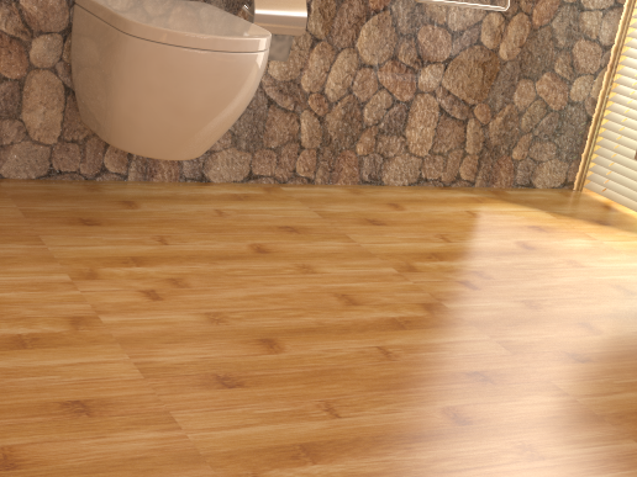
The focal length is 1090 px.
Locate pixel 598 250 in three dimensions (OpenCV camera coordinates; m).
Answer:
(0.79, 0.04, 3.19)

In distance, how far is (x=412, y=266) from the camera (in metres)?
2.77

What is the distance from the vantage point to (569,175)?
3.77 m

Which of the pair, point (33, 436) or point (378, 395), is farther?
point (378, 395)

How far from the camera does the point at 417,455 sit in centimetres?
185

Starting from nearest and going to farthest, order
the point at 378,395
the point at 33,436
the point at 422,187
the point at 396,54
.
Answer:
the point at 33,436
the point at 378,395
the point at 396,54
the point at 422,187

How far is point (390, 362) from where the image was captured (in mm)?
2186

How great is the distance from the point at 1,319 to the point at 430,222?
1463 mm

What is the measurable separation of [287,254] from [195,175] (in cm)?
53

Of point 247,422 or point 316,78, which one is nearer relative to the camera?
point 247,422

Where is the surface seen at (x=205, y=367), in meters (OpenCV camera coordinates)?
(-0.21, 0.24, 2.01)

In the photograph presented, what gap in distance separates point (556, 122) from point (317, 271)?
138 centimetres

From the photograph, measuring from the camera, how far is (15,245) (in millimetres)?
2408

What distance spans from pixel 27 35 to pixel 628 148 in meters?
1.99

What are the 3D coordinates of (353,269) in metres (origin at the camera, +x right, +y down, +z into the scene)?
(0.08, 0.08, 2.67)

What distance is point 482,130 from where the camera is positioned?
3515mm

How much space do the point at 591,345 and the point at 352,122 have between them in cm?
110

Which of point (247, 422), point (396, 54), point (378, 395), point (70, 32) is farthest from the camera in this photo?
point (396, 54)

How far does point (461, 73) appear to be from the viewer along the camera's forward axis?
3394 mm

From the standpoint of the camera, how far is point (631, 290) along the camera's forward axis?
2904mm

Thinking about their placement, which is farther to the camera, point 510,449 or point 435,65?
point 435,65

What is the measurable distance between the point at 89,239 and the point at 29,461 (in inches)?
39.2

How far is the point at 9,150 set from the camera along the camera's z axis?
2.79 meters
